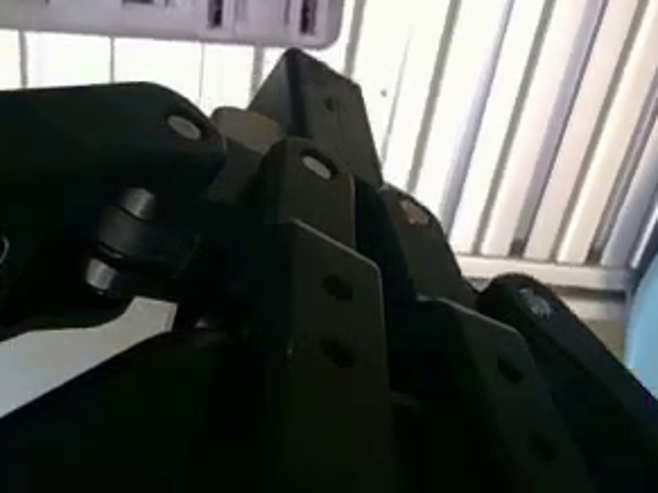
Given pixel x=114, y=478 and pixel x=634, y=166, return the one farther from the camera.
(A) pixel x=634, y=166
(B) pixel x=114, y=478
(A) pixel x=634, y=166
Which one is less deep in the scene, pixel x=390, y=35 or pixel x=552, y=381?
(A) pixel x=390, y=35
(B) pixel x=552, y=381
(B) pixel x=552, y=381
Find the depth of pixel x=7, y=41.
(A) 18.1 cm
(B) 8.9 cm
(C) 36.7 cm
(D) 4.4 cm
(C) 36.7 cm
